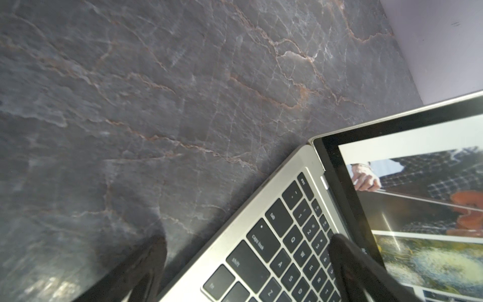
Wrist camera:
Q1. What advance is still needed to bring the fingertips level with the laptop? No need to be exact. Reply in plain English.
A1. Measured along the approach axis, the fingertips are short of the laptop by 4 centimetres.

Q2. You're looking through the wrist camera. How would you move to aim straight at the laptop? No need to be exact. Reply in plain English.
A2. The alignment correction needed for the laptop in the end effector's frame is 11 centimetres right and 1 centimetre up.

